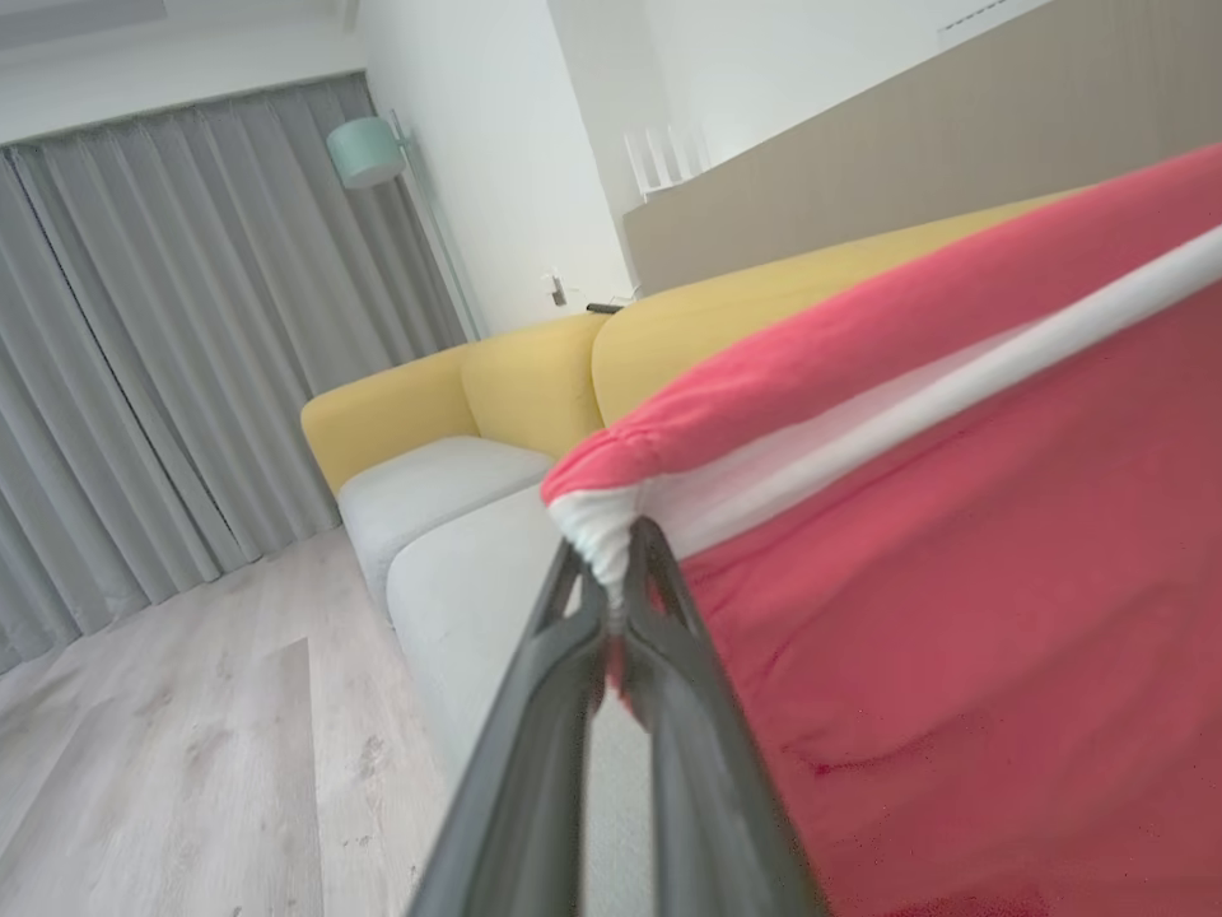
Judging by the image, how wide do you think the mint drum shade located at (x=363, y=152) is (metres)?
~0.29 metres

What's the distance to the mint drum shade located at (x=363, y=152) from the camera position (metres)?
~2.55 metres

